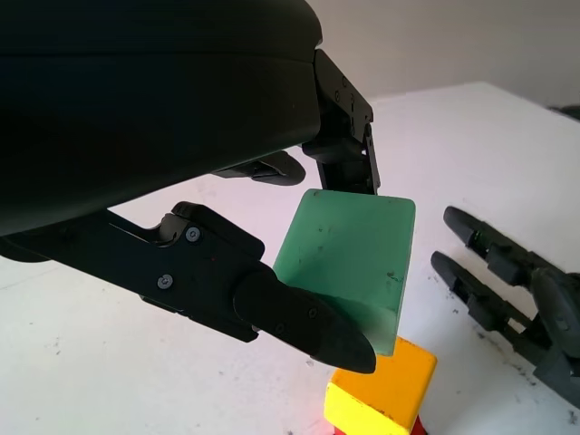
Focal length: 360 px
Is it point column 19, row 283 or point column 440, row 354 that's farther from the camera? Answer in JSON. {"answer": "point column 19, row 283"}
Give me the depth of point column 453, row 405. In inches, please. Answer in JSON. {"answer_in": 10.7}
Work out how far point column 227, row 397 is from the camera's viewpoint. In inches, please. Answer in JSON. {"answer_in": 10.9}
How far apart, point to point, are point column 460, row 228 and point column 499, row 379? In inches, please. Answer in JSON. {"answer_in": 5.9}
